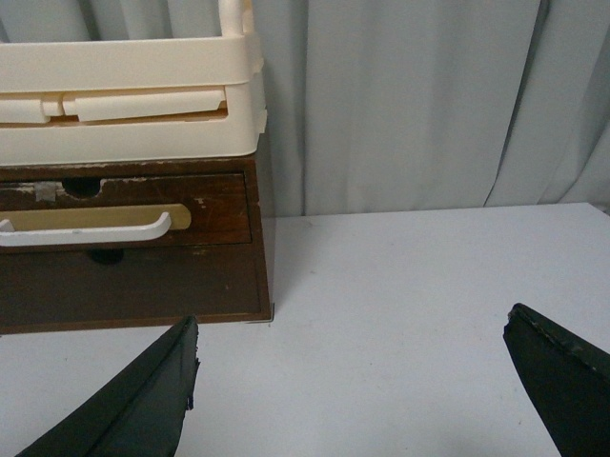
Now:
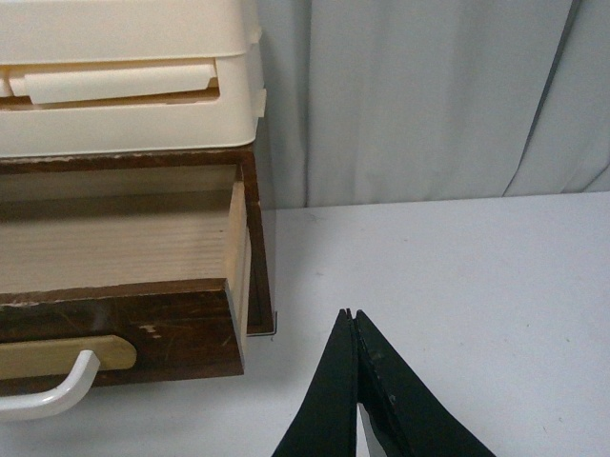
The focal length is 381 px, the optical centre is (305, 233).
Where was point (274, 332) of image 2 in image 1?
[271, 320]
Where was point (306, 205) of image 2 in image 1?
[303, 213]
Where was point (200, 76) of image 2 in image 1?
[212, 100]
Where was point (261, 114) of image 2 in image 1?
[262, 131]
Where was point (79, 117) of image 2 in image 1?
[115, 132]
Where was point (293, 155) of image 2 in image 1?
[291, 168]
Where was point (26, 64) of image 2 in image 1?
[76, 90]
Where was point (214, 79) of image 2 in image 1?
[224, 102]
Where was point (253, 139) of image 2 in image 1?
[254, 150]
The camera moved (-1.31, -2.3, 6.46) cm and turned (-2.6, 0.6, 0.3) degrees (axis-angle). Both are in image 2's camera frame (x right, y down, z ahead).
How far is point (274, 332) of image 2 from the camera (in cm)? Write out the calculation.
In image 1: (271, 320)
Lens distortion: small
With the camera's turn undone = (271, 320) rotated by (2.6, -0.6, -0.3) degrees = (268, 302)
Shift in y = 302 - 332 = -30 px
Pixels from centre = 302 - 233 = 69 px
Depth = (focal length * move down - pixels from centre * move ahead) / shift = (381 * (-2.3) - 69 * 6.46) / (-30) = (-876.3 - 445.74) / (-30) = -1322.04 / (-30) = 44.1 cm
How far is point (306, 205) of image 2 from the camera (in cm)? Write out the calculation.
In image 1: (303, 213)
Lens distortion: small
With the camera's turn undone = (303, 213) rotated by (2.6, -0.6, -0.3) degrees = (299, 196)
Shift in y = 196 - 205 = -9 px, too small to triangulate
Depth ≈ 66.0 cm
